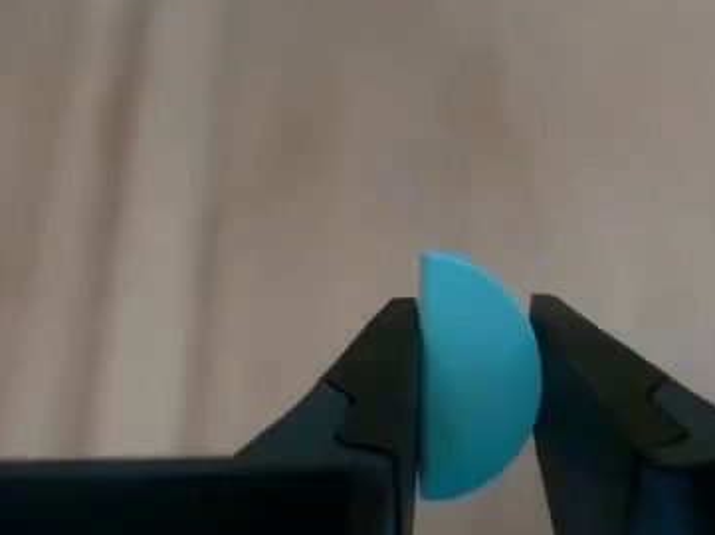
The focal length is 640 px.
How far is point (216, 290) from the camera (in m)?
0.226
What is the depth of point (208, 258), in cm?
23.3
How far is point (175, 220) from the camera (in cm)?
24.6
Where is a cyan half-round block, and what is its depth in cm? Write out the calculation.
Pixel: (472, 373)
Edge pixels: (478, 265), (480, 485)
Size in pixels = sqrt((480 - 478)^2 + (485 - 265)^2) = 220 px
Actual size ≈ 3.1 cm
Depth = focal length * actual size / size in pixels = 640 * 3.1 / 220 = 9.0 cm
